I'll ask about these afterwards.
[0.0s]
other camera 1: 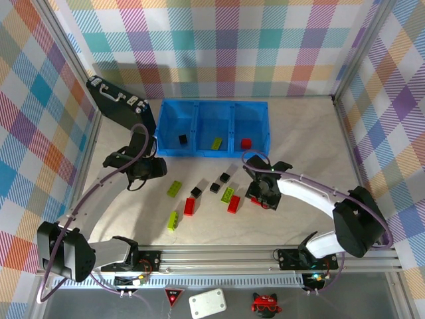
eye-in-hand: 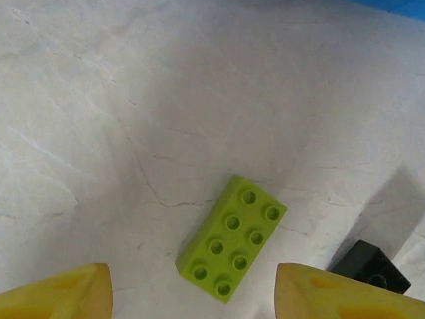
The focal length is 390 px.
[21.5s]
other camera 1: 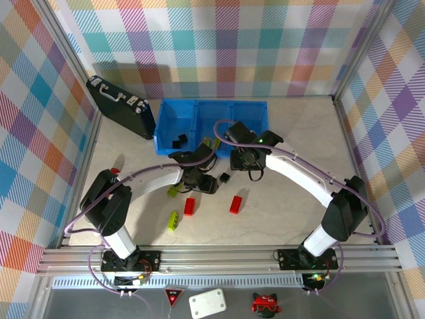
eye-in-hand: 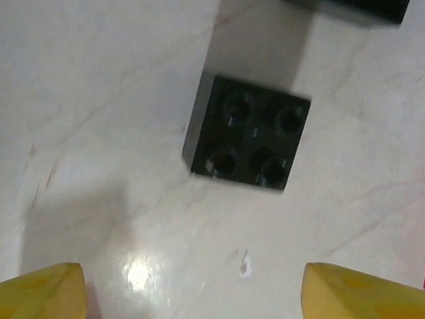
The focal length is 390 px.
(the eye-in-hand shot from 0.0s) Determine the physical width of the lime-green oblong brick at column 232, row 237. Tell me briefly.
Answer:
Measured across, the lime-green oblong brick at column 232, row 237 comes to 1.4 inches.
